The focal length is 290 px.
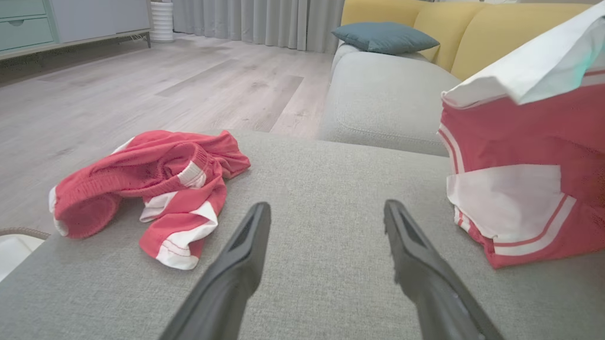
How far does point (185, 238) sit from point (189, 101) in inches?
61.45

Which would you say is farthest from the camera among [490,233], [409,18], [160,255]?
[409,18]

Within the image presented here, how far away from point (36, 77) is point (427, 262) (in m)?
2.428

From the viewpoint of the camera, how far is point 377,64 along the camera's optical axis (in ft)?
3.903

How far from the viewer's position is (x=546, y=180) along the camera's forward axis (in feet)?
0.829

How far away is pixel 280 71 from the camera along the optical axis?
2505 millimetres

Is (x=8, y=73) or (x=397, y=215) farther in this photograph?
(x=8, y=73)

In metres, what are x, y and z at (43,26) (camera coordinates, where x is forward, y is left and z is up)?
(1.764, 1.513, 0.839)

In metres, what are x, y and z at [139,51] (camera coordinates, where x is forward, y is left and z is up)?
(2.597, 1.388, 1.013)

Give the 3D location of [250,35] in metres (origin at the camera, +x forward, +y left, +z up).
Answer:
(3.644, 0.629, 1.636)

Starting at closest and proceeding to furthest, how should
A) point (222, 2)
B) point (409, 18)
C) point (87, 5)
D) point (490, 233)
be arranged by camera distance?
point (490, 233) < point (87, 5) < point (409, 18) < point (222, 2)

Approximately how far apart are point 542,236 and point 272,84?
2034 millimetres

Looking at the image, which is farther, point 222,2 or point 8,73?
point 222,2

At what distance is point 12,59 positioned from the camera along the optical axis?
2016 mm

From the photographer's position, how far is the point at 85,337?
0.190 metres

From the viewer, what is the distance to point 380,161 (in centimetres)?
41.9

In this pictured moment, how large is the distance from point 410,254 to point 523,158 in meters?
0.256

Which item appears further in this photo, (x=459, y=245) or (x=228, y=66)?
(x=228, y=66)

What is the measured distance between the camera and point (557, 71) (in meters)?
0.176

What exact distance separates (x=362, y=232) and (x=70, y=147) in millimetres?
1274

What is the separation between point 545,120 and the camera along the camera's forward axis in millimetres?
229

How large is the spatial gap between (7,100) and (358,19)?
2484 millimetres

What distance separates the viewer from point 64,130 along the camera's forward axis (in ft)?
4.079
